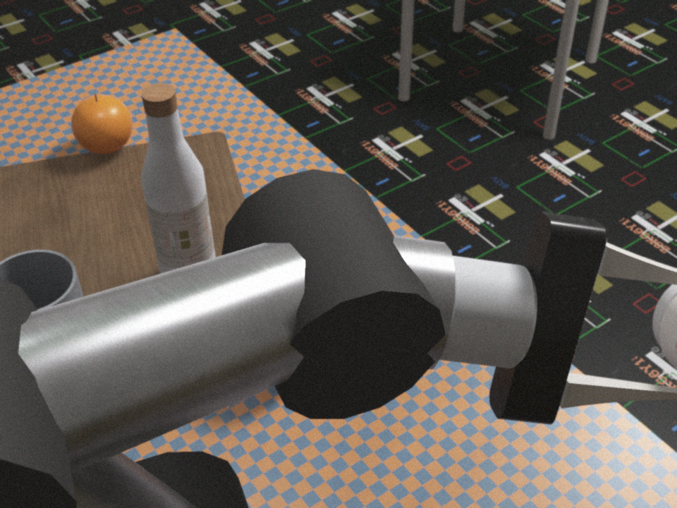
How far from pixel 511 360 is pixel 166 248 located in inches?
17.51

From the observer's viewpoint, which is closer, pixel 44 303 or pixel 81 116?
pixel 44 303

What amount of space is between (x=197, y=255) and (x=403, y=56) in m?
1.45

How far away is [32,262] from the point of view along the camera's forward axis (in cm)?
88.0

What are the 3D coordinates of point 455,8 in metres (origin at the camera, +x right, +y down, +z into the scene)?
(0.324, -0.677, 2.551)

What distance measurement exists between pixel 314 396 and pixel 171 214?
0.39 m

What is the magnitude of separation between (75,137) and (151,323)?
2.347 ft

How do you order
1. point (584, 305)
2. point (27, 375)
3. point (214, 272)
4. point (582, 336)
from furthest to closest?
point (582, 336), point (584, 305), point (214, 272), point (27, 375)

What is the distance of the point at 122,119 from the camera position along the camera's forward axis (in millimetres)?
1113

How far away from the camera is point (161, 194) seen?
871 millimetres

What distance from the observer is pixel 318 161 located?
113.0cm

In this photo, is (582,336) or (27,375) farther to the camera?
(582,336)

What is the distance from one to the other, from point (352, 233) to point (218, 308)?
102 mm

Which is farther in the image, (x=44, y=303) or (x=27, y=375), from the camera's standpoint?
(x=44, y=303)

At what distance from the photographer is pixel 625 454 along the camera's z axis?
0.82m

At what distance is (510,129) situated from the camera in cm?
225.4

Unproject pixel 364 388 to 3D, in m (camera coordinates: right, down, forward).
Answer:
(0.016, 0.082, 0.564)

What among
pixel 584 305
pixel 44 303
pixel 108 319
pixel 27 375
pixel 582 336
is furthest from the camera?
pixel 582 336

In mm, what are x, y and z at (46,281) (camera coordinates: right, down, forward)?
(-284, 27, 900)

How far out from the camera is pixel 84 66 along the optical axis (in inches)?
50.96

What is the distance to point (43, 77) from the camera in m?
1.27

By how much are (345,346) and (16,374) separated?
190 millimetres

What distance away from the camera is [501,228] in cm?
198.9
